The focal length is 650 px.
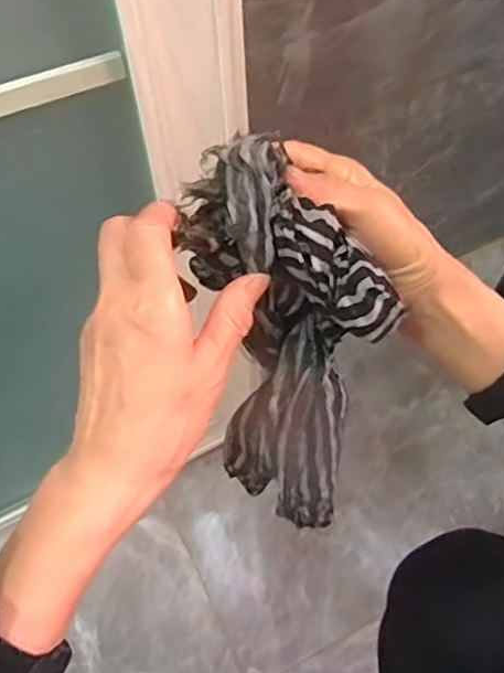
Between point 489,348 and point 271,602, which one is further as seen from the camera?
point 271,602

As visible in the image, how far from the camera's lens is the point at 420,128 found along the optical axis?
750 mm

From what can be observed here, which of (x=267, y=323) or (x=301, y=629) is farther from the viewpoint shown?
(x=301, y=629)

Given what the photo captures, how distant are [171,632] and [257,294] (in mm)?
547

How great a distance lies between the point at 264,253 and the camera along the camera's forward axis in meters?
0.33

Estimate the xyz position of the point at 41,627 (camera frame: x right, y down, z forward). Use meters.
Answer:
(-0.085, 0.117, 0.270)

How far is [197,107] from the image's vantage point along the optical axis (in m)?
0.44

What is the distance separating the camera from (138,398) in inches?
11.47

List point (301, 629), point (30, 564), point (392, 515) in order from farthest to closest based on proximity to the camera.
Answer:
point (392, 515) > point (301, 629) > point (30, 564)

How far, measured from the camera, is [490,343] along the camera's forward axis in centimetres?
37.9

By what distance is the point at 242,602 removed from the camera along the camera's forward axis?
0.75 meters

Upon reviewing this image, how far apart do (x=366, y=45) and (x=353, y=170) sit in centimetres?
31.0

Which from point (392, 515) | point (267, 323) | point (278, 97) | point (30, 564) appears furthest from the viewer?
point (392, 515)

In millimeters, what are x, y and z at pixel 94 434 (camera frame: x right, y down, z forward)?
(-71, 44, 298)

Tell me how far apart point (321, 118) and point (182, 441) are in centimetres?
44.8

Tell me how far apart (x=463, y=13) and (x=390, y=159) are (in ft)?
0.55

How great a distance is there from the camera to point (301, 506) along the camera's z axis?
0.41 m

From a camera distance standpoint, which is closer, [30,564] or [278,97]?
[30,564]

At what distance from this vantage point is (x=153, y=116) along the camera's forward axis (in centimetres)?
42.7

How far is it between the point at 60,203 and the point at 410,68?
0.38 metres

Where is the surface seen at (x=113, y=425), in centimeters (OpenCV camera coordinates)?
(-6.1, 3.9, 29.3)

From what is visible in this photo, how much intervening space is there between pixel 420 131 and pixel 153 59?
44.6 cm

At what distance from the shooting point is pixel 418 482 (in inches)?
32.13
